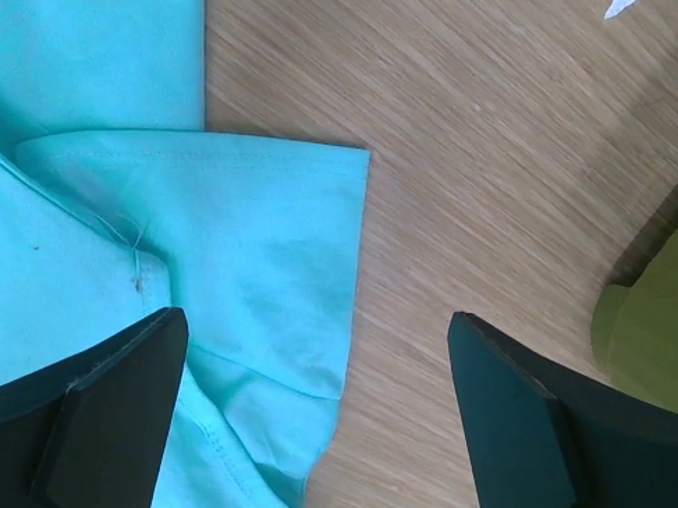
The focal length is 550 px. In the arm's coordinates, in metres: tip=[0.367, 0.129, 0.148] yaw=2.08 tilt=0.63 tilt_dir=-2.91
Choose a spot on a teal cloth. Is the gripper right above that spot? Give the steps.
Teal cloth: at (50, 181)
Where the gripper would land: (269, 225)
Error right in the picture ≈ -0.095 m
Error up in the picture ≈ 0.025 m
Picture right, in the arm's axes = (cos(yaw), sin(yaw)) = (cos(2.08), sin(2.08)) = (-0.487, 0.873)
Picture up, in the arm's axes = (-sin(yaw), cos(yaw)) = (-0.873, -0.487)
Move = error right * picture right + error up * picture up = -0.095 * (-0.487, 0.873) + 0.025 * (-0.873, -0.487) = (0.024, -0.095) m
Target = tip + move = (0.367, 0.129) + (0.024, -0.095) = (0.391, 0.034) m
Length of the move = sqrt(0.024^2 + (-0.095)^2) = 0.098 m
Lined up (within 0.02 m)? 0.098 >= 0.02, so no
